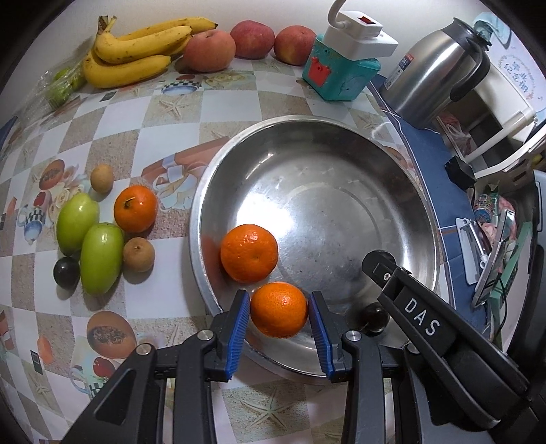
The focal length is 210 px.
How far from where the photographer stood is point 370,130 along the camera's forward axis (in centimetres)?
24.7

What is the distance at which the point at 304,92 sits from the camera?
0.781 ft

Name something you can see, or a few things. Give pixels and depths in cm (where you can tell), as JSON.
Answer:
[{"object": "steel kettle", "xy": [433, 68]}, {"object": "steel bowl", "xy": [392, 191], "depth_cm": 20.6}, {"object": "dark plum", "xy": [67, 272]}, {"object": "teal box", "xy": [341, 73], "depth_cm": 19.4}]

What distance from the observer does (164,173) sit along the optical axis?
16.2 cm

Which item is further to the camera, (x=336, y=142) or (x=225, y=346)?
(x=336, y=142)

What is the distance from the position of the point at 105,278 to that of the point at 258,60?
1.173 ft

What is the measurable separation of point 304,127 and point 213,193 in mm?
110

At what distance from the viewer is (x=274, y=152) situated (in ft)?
0.598

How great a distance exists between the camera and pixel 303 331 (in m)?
0.157

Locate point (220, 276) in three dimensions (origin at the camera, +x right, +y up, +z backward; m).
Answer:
(-0.038, -0.024, -0.135)

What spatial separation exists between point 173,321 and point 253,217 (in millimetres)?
105

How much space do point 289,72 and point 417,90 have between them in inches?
9.37

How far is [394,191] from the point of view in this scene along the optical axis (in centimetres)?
20.5

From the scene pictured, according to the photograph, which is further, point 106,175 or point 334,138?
point 334,138

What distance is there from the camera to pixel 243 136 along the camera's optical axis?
0.503 ft

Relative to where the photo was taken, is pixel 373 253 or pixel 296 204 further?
pixel 296 204

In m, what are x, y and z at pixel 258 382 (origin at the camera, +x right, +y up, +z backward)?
(-0.014, -0.111, -0.137)

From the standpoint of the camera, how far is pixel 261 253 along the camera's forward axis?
133 mm
